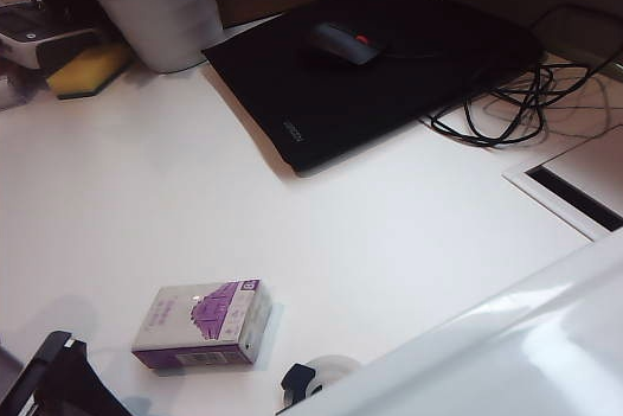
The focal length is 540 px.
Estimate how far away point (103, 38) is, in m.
0.834
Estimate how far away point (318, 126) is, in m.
0.509
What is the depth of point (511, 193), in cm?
41.7
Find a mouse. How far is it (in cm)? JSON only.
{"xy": [332, 38], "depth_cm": 58.7}
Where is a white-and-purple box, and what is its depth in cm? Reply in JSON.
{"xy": [197, 325], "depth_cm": 34.6}
